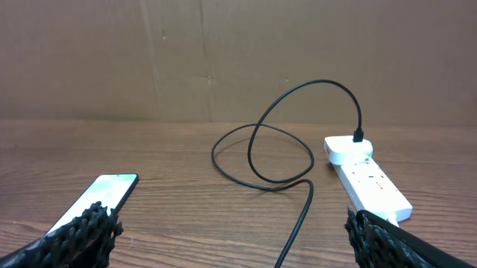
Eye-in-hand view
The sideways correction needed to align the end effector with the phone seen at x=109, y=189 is 0.209 m left.
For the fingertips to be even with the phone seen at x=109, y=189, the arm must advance 0.246 m.
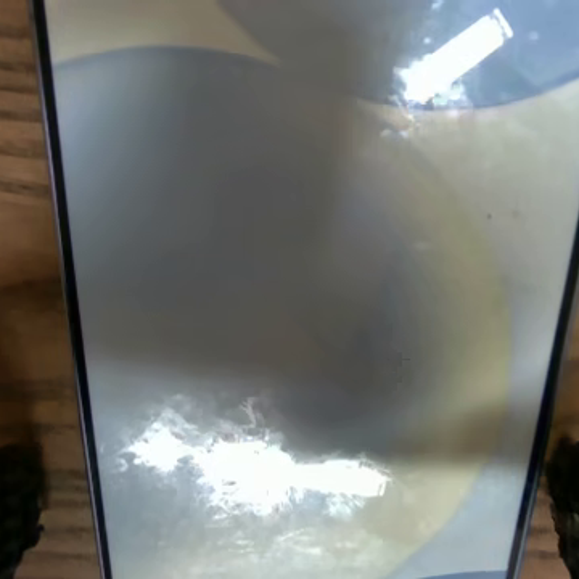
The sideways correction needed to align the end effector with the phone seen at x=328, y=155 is 0.008 m right.
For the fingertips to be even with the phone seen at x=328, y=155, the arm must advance 0.006 m.
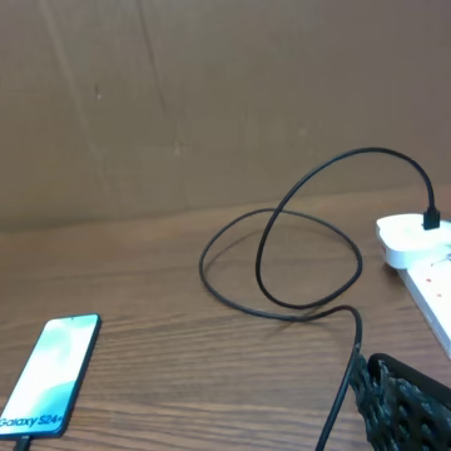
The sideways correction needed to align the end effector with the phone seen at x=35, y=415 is 0.129 m left.
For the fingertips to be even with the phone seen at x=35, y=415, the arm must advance 0.209 m.
